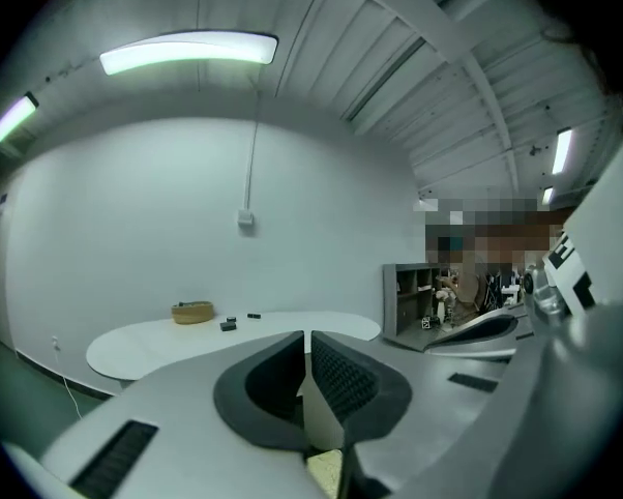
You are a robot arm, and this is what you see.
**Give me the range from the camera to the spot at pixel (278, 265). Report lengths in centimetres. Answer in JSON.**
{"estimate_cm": 69.3}

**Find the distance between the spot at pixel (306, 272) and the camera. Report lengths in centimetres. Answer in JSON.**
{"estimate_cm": 75.2}

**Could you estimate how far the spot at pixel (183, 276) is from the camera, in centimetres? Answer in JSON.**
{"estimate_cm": 52.7}

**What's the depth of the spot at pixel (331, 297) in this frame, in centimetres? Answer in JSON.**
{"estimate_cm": 81.5}

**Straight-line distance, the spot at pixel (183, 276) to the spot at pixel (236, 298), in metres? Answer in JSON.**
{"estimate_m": 0.241}

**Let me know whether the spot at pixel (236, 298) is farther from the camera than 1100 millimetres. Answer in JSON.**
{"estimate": false}

